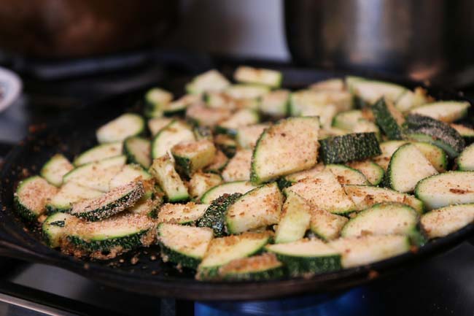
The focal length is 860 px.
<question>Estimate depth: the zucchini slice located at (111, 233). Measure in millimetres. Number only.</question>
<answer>441</answer>
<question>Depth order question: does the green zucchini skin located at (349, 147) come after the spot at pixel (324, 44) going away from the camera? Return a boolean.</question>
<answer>false</answer>
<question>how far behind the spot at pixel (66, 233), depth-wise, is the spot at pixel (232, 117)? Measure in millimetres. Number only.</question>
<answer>128</answer>
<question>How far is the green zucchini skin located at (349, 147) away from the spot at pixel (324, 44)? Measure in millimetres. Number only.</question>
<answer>182</answer>
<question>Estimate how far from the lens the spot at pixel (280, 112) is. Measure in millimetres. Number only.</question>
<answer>581</answer>
